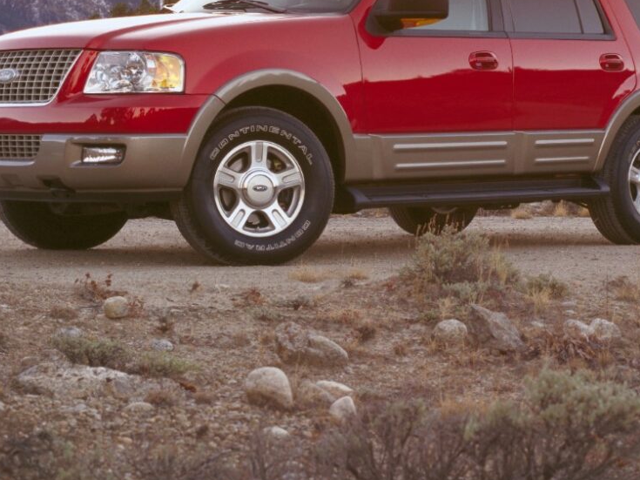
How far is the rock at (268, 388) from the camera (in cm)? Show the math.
Edge pixels: (243, 387), (291, 387)
True size ≈ 18.5 cm
Size in pixels = 291 - 243 = 48 px
Focal length ≈ 1450 px
Distance = focal length * true size / size in pixels = 1450 * 18.5 / 48 = 558.9 cm
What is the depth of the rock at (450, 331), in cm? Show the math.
Edge pixels: (432, 332), (468, 332)
True size ≈ 16.4 cm
Size in pixels = 468 - 432 = 36 px
Distance = focal length * true size / size in pixels = 1450 * 16.4 / 36 = 660.6 cm
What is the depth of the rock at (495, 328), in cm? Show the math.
Edge pixels: (466, 322), (522, 338)
True size ≈ 26.3 cm
Size in pixels = sqrt((522 - 466)^2 + (338 - 322)^2) = 58 px
Distance = focal length * true size / size in pixels = 1450 * 26.3 / 58 = 657.5 cm
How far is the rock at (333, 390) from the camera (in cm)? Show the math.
Edge pixels: (314, 383), (352, 395)
True size ≈ 15.6 cm
Size in pixels = sqrt((352 - 314)^2 + (395 - 383)^2) = 40 px
Distance = focal length * true size / size in pixels = 1450 * 15.6 / 40 = 565.5 cm
